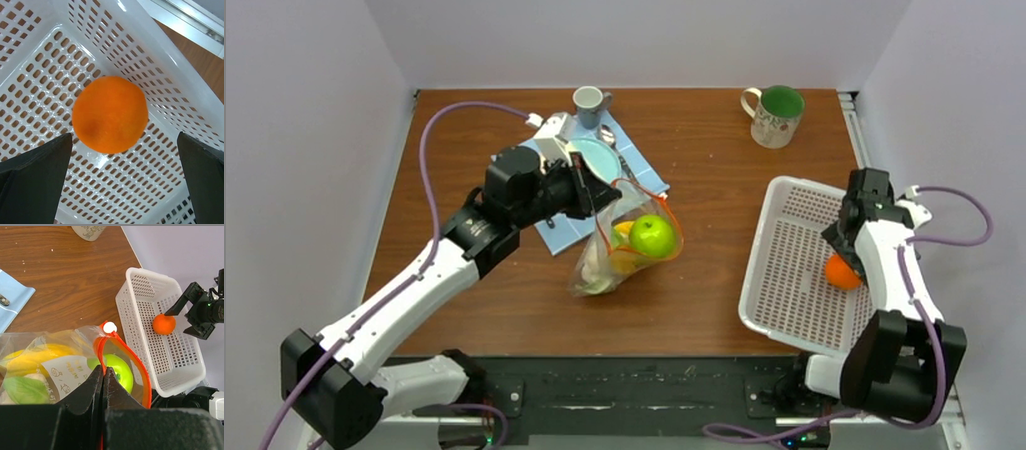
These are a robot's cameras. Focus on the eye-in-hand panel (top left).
Tell me if the orange at (109, 114) would slide into a 3.8 inches opening without touching the sides. Yes or no?
=> Yes.
How far away does the orange at (109, 114) sit from the point where this was shot (inches)?
=> About 6.4 inches.
